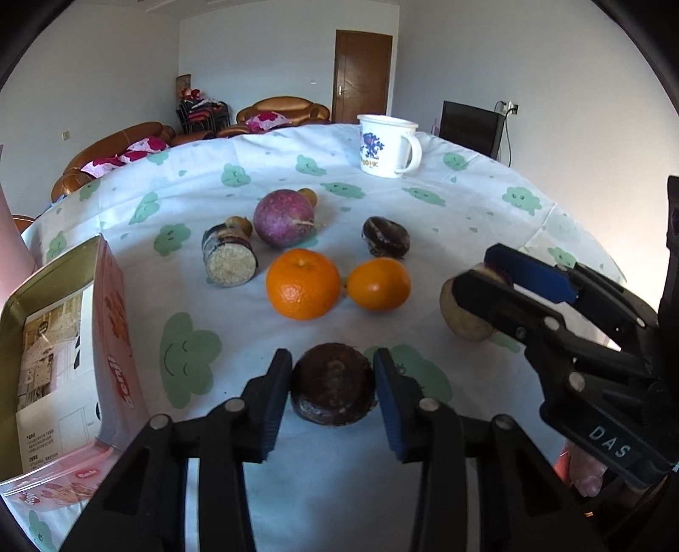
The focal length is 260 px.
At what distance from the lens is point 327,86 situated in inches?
122.60

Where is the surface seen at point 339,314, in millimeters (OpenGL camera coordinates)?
(5, -15, -170)

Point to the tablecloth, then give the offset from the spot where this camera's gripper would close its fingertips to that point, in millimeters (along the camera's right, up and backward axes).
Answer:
(263,178), offset (-103, 202, -225)

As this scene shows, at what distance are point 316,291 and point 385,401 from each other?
7.8cm

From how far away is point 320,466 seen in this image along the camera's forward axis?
100 millimetres

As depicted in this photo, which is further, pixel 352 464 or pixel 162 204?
pixel 162 204

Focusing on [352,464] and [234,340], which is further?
[234,340]

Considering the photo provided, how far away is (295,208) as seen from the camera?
19.7 centimetres

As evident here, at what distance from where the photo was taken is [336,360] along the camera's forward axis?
0.363 feet

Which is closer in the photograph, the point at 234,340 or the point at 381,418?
the point at 381,418

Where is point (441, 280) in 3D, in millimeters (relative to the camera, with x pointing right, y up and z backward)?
(90, 9, -201)

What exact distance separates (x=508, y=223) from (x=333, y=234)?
0.839 ft

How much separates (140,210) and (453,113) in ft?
6.432

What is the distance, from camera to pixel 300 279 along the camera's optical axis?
0.483ft

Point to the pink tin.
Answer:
(108, 323)

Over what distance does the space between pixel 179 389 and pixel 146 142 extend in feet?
10.290

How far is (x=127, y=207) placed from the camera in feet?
0.908

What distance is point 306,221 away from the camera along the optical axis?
0.190 meters

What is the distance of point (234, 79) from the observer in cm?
284.4

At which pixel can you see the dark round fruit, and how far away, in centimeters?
[333,384], 10.5 centimeters
